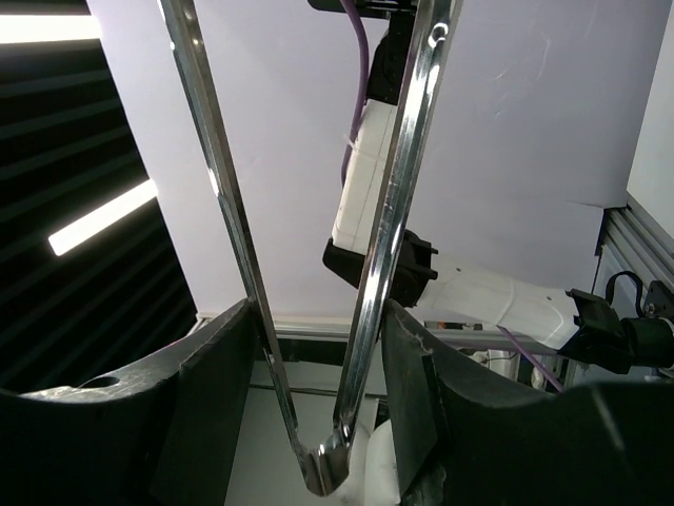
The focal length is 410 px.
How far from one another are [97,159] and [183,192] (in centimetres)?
181.2

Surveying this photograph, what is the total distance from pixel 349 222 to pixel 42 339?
2216 mm

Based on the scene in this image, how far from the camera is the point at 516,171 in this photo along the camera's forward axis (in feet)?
2.430

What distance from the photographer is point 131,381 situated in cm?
7.4

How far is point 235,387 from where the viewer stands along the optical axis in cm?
11.5

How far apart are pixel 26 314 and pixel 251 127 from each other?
1.841 m

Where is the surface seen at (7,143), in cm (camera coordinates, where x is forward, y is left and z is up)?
(184.3, 148.9, 52.1)

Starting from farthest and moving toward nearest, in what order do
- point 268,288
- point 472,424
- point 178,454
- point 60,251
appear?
point 60,251 > point 268,288 > point 178,454 > point 472,424

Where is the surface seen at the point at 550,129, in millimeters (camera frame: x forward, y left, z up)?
(692, -361, 220)

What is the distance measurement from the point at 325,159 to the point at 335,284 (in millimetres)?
295

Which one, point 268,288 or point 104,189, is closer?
point 268,288

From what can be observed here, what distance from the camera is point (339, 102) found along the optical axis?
2.429ft

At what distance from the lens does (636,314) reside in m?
0.631

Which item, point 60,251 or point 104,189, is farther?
point 104,189

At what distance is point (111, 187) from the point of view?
245.8cm

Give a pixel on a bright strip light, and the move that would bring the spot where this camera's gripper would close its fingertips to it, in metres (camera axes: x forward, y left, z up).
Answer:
(100, 216), offset (2.126, 1.310, 0.253)

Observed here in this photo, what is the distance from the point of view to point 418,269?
0.498 metres

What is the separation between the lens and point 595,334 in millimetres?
502
